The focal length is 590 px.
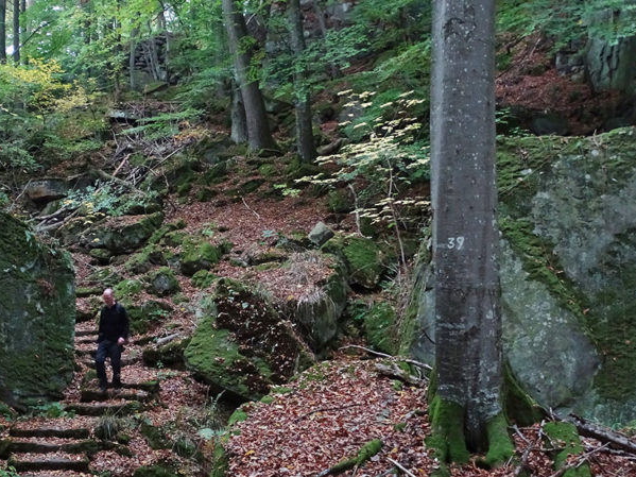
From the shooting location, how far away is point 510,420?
5153 millimetres

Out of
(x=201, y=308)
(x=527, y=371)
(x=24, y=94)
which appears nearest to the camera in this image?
(x=527, y=371)

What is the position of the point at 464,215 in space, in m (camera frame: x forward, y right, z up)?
(4.59, 1.05, 0.17)

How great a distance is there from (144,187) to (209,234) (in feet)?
12.2

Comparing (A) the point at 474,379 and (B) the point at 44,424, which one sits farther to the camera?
(B) the point at 44,424

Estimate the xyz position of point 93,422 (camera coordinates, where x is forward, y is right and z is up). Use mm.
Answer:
(7039, -2771, -2284)

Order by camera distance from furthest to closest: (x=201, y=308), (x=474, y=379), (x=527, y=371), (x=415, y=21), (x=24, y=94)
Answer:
(x=415, y=21)
(x=24, y=94)
(x=201, y=308)
(x=527, y=371)
(x=474, y=379)

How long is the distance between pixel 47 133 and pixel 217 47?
230 inches

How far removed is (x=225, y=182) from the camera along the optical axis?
16.9m

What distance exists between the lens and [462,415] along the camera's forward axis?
4.84m

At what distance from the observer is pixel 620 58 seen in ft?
46.9

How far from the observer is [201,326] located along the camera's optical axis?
9.21 m

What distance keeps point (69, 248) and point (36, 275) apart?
631cm

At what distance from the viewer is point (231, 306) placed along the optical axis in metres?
9.08

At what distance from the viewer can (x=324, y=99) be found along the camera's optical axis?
2043 cm

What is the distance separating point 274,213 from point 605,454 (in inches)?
425

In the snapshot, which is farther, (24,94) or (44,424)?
(24,94)

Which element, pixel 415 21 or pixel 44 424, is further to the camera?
pixel 415 21

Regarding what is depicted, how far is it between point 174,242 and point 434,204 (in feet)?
32.7

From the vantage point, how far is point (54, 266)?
27.7 ft

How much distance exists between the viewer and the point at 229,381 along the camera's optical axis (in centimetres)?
827

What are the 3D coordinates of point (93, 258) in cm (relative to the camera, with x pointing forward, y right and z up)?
(1362, -536, -49)

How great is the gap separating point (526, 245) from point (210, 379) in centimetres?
449
